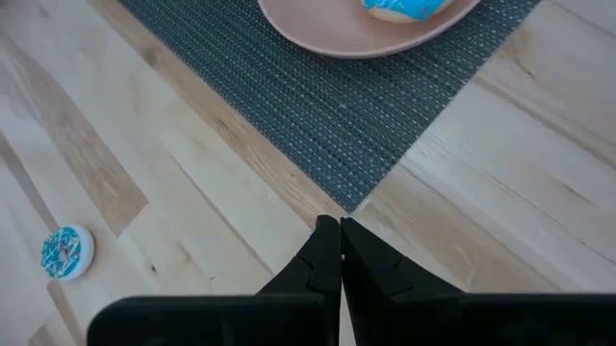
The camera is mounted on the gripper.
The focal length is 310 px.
Operator: How far does the camera sit from the spot at 93,93 in centimeters? Return JSON.
Robot: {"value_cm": 33.0}
Operator: Give me the depth of the spot at 505,148. (in centimeters) Return JSON.
Robot: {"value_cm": 20.5}
Operator: What is the distance between the camera and the spot at 552,28 in centimeters? Return JSON.
Robot: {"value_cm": 21.1}
Operator: From this vantage point, how far off is the spot at 415,171 in centimeters? Return JSON.
Robot: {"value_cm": 21.9}
Operator: From the camera, how far is the spot at 279,55 in centimeters? Return JSON.
Robot: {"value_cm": 27.1}
